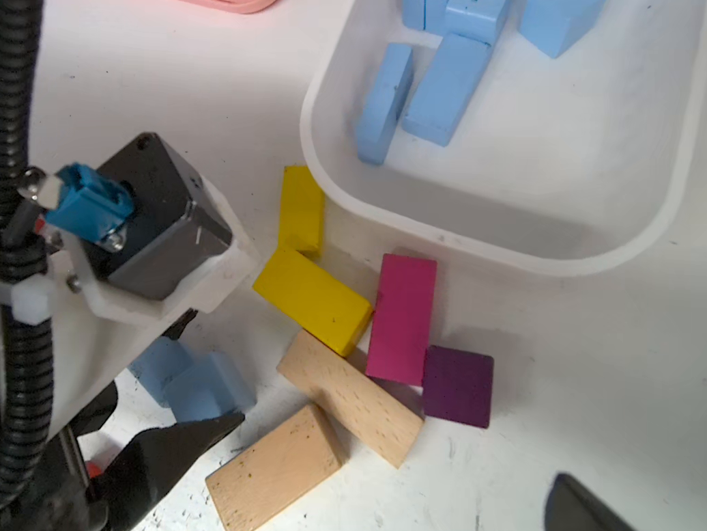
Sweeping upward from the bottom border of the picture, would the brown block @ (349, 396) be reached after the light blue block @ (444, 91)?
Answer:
no
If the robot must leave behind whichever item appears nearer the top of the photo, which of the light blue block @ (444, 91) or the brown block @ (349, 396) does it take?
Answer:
the brown block
